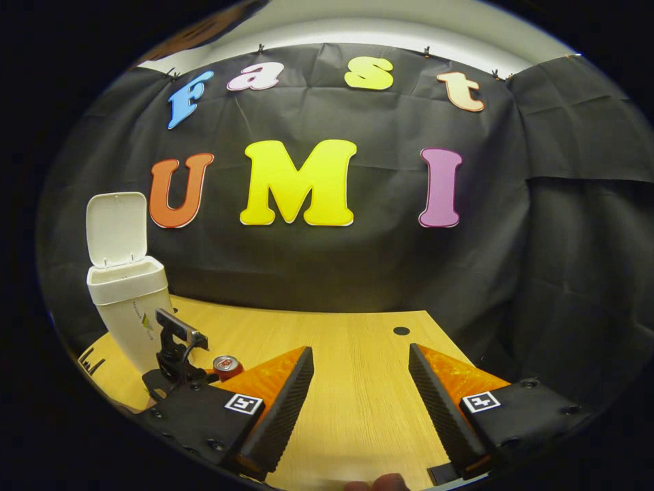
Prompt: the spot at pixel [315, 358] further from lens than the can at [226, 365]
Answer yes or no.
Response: Yes

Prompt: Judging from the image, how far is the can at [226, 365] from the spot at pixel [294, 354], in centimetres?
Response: Roughly 30.1 cm

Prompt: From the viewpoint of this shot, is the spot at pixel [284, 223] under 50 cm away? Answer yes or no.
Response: No

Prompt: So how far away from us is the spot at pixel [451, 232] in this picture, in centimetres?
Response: Roughly 67.6 cm

